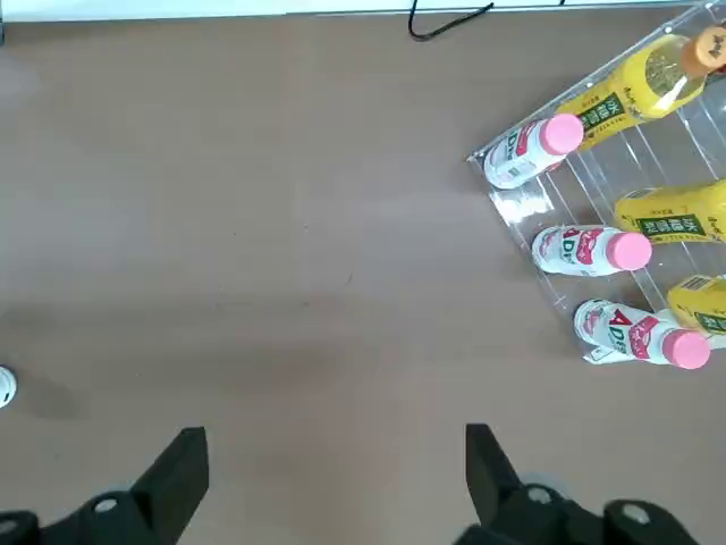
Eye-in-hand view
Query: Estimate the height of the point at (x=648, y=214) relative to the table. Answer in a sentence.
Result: It's 6.7 inches up.
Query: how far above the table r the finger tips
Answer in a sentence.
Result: I'd estimate 19.5 inches.
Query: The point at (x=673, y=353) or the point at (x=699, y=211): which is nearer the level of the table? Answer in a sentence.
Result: It's the point at (x=673, y=353).
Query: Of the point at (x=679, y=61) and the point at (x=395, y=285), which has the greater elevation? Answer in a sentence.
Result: The point at (x=679, y=61) is higher.
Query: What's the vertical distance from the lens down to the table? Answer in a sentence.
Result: It's 25.5 inches up.
